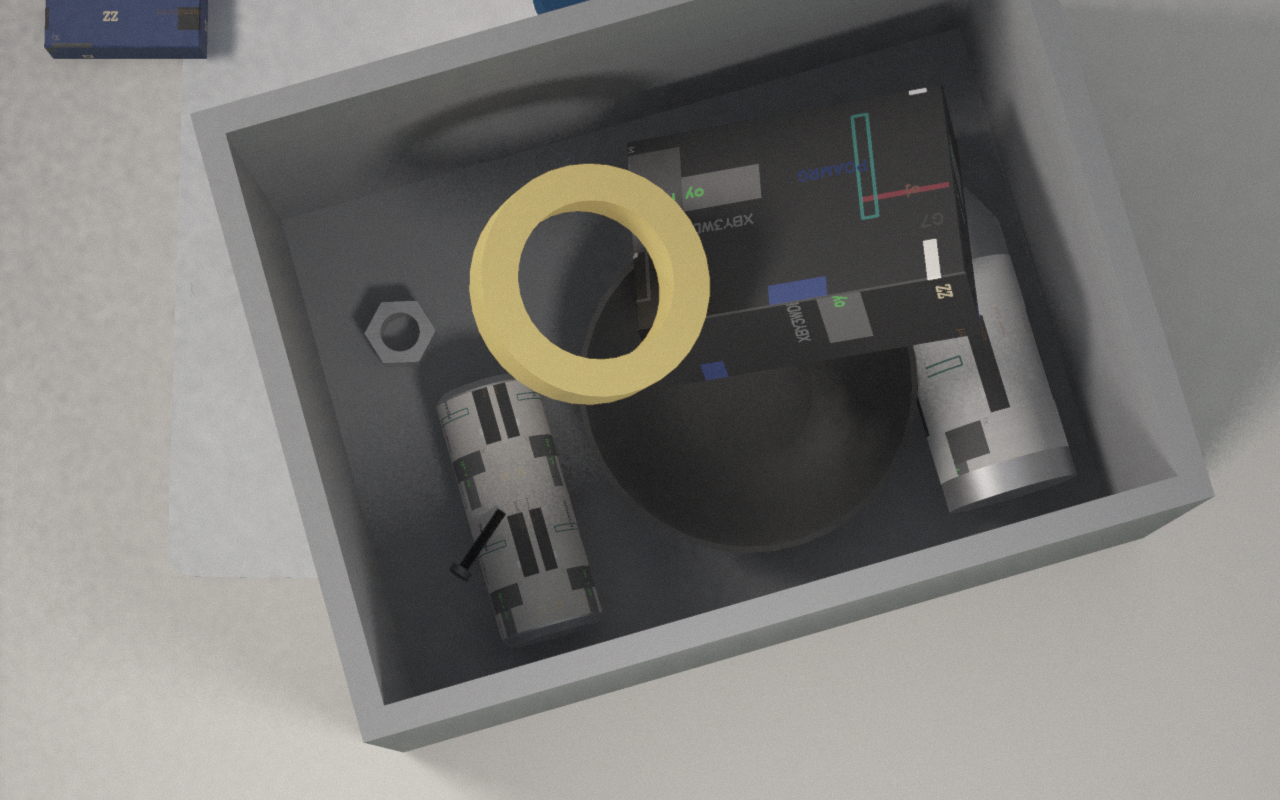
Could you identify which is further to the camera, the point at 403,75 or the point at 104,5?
the point at 104,5

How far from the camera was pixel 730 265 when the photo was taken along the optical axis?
154.1cm

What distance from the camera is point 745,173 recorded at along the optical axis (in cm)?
156.9

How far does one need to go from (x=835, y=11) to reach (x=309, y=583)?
40.3 centimetres

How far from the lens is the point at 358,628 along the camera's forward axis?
1439 millimetres

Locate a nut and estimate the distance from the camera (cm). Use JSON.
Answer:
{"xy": [391, 314], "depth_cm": 166.0}

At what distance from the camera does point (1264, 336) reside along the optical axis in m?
1.68

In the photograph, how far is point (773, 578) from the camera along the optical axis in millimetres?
1657

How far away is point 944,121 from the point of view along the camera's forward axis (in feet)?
5.11

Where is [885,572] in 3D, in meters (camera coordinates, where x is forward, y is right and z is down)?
(1.440, 0.111, 0.078)

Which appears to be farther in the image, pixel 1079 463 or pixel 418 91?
pixel 1079 463

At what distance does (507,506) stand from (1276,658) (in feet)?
1.33

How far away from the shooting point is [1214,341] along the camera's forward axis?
167.5 cm

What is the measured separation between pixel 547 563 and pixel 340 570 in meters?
0.19

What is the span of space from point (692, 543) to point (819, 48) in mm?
265

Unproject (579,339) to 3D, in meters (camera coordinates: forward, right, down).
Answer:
(1.675, -0.032, -0.032)

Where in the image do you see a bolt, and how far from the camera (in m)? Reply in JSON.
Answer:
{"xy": [477, 547], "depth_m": 1.602}

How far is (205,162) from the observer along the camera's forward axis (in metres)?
1.47
